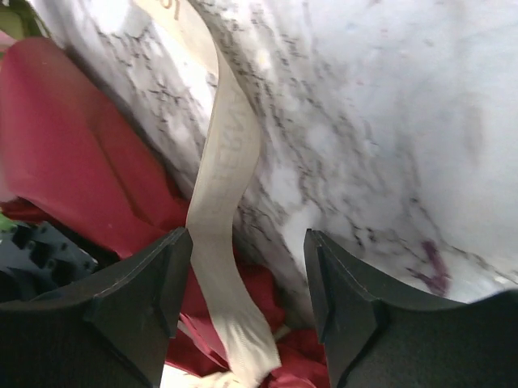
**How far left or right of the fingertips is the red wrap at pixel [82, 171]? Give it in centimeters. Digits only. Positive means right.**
-7.6

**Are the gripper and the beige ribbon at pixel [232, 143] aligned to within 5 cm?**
Yes.

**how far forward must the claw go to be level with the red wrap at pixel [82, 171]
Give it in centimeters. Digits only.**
2.1

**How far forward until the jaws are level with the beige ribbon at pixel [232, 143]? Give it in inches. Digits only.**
1.1

